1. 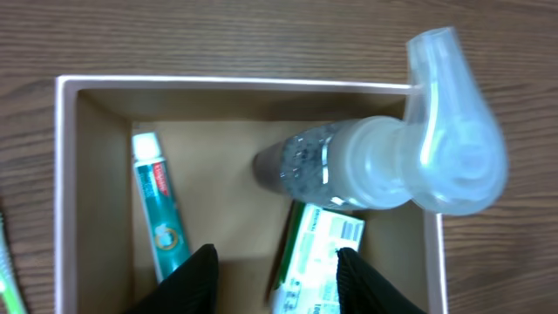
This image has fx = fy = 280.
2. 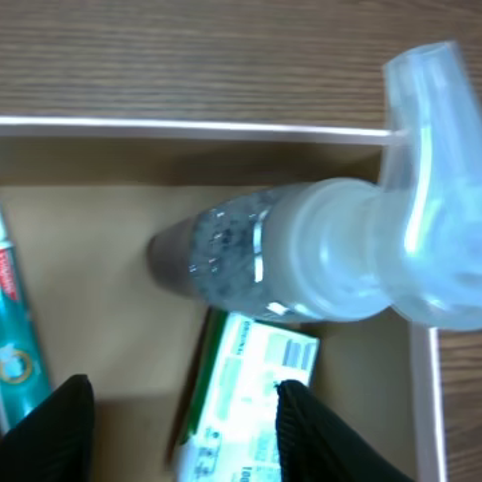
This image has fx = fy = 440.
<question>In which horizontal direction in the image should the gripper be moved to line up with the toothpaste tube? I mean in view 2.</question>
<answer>Left.</answer>
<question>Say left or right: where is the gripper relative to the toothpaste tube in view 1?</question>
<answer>Right.</answer>
